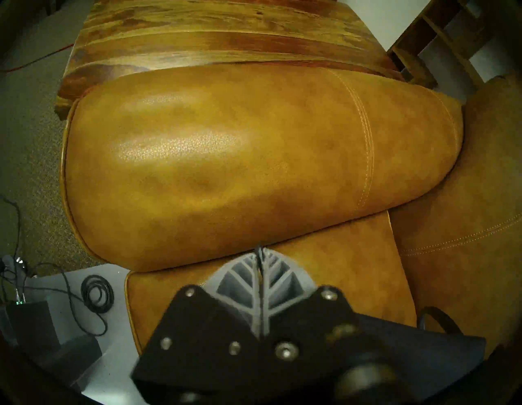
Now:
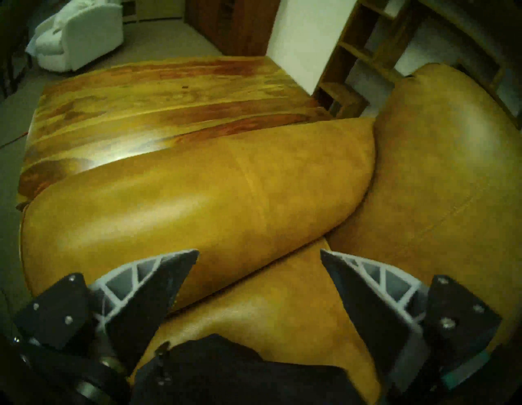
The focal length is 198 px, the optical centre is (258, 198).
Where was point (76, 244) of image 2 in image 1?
[159, 150]
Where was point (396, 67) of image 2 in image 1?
[470, 60]
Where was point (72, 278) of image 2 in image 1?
on the gripper
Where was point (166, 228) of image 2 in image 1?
[272, 154]
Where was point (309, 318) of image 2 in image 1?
[366, 286]
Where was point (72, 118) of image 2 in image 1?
[130, 25]
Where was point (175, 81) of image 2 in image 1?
[248, 5]
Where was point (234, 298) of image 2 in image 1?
[299, 249]
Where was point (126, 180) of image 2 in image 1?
[228, 85]
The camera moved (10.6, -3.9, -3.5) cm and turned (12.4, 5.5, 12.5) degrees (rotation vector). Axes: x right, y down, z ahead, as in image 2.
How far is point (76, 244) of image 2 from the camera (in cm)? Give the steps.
Match in image 1: (159, 150)
Lens distortion: too large to triangulate
Depth: about 19.9 cm
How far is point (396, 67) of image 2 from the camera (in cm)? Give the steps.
Match in image 1: (470, 60)
Lens distortion: too large to triangulate
Depth: about 111.1 cm
